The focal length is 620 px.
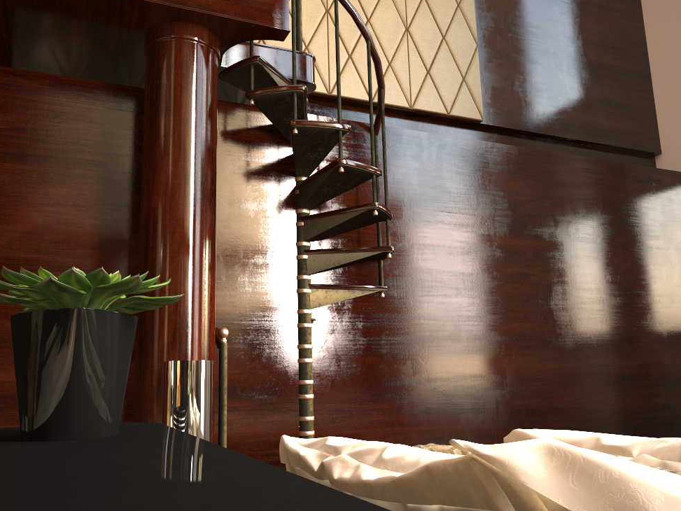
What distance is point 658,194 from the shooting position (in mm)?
4232

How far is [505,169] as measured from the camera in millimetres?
3713

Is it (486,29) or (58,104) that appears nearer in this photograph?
(58,104)

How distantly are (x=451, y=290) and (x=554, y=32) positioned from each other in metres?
2.76

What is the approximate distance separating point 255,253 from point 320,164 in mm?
593

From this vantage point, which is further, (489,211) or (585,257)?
(585,257)

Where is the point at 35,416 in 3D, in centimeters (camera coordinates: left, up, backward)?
(34, -18, -70)

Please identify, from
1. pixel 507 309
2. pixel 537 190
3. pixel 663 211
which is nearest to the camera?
pixel 507 309

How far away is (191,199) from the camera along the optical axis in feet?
8.18

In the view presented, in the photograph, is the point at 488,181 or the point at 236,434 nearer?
the point at 236,434

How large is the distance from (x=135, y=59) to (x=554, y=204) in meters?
2.53

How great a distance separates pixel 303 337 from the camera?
297cm

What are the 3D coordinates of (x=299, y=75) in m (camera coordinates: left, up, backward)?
(0.21, 0.92, -3.17)

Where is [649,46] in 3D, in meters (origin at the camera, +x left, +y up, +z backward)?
(-2.69, 1.82, -5.40)

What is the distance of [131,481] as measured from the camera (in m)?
0.40

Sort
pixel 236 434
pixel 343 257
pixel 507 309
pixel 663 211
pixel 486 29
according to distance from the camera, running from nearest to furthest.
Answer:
pixel 236 434 < pixel 343 257 < pixel 507 309 < pixel 663 211 < pixel 486 29

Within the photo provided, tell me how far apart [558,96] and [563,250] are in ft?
5.40

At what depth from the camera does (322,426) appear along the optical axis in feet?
9.67

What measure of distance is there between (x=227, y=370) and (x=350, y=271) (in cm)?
79

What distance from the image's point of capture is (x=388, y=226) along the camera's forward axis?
305 centimetres

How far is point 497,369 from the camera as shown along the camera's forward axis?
135 inches

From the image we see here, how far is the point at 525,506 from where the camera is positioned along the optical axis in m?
0.38

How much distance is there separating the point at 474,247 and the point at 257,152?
133cm
